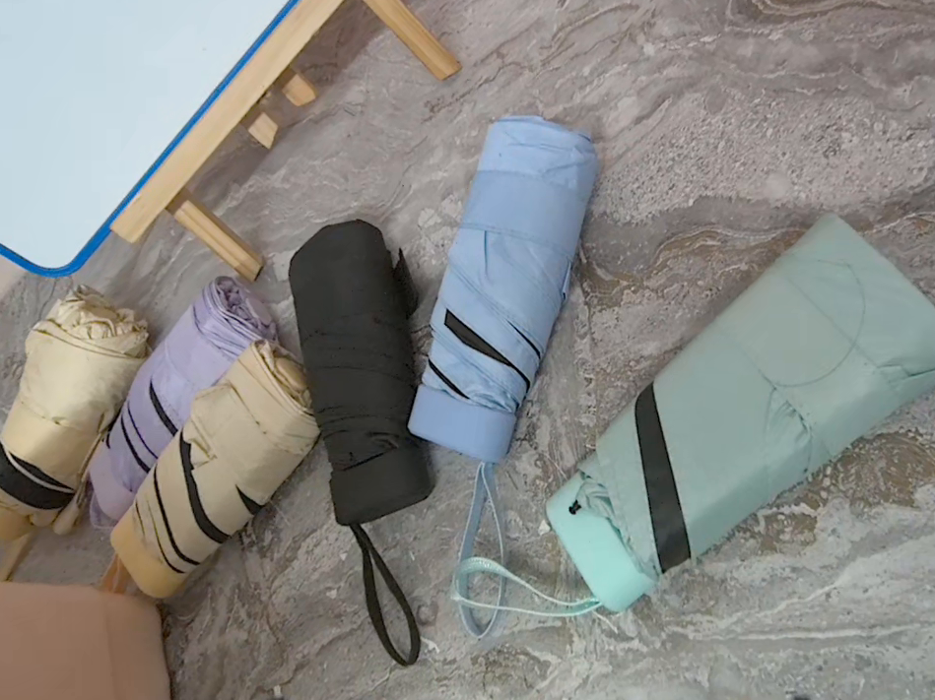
Suppose a robot must pull the mint umbrella @ x=759, y=406, not push it, so it ends up further off-centre in the image. Which side of the mint umbrella @ x=759, y=406 should the gripper hold, left or right?
(1) right
(2) left
=> 1
Could the gripper sweep through the whole right half of the photo and hit the mint umbrella @ x=759, y=406?
(1) yes
(2) no
=> 1
